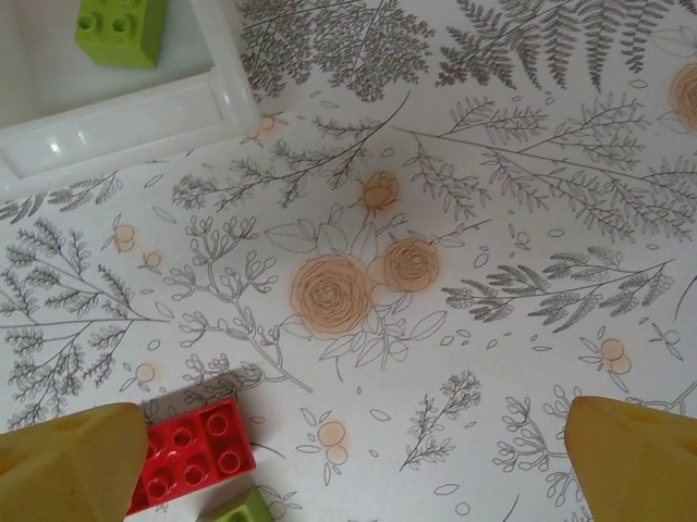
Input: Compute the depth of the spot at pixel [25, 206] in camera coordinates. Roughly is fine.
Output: 8 inches
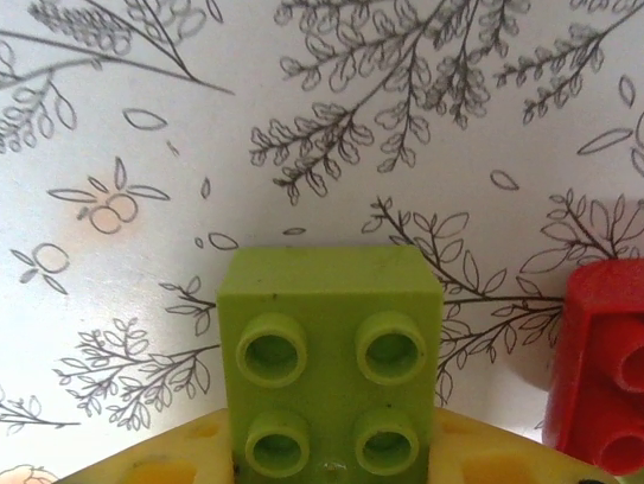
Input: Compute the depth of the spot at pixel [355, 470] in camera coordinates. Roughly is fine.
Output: 3 inches
